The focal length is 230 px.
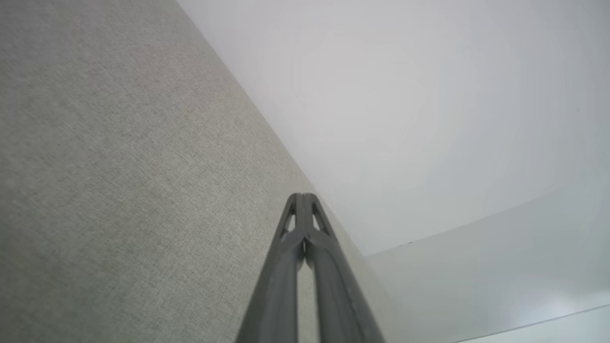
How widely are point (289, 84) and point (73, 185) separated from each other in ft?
1.604

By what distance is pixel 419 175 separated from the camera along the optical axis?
678 millimetres

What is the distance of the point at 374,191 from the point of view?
733 mm

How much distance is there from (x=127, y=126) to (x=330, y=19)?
1.437ft

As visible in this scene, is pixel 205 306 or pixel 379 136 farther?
pixel 379 136

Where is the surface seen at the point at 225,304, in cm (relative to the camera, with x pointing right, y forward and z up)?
(-6.4, 19.3, -11.6)

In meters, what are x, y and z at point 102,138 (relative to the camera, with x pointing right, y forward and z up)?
(-0.144, 0.167, 0.019)

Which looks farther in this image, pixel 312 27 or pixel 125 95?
pixel 312 27

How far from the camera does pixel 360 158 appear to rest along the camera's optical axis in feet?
2.195

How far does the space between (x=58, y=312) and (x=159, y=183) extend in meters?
0.097

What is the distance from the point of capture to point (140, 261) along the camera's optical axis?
15.5 cm

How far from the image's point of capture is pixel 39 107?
0.464 feet

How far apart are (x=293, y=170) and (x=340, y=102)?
251 millimetres

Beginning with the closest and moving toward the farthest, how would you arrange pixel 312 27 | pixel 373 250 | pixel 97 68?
pixel 97 68 < pixel 312 27 < pixel 373 250

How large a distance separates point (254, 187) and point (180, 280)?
0.137 m

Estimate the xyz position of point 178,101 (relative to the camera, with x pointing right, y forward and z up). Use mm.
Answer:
(-132, 251, 68)

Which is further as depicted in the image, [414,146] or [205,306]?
[414,146]

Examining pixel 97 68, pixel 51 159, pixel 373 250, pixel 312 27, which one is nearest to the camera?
pixel 51 159

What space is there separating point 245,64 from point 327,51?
192 millimetres

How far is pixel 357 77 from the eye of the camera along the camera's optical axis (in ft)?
1.775

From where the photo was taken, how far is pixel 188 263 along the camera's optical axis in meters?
0.181

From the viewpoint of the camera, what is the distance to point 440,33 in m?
0.443

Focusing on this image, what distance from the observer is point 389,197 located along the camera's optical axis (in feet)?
2.431
